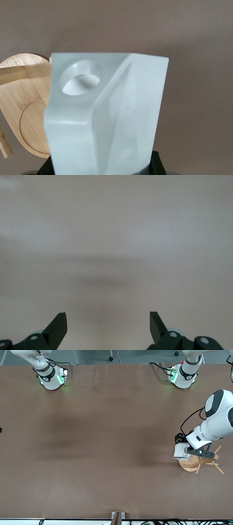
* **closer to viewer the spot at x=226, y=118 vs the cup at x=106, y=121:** The cup at x=106, y=121.
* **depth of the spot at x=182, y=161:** 17.0 inches.
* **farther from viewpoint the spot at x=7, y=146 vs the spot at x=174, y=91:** The spot at x=174, y=91.
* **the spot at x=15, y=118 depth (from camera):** 14.5 inches.
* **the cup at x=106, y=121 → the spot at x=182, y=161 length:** 15.0 inches.
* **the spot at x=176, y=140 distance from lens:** 16.6 inches.
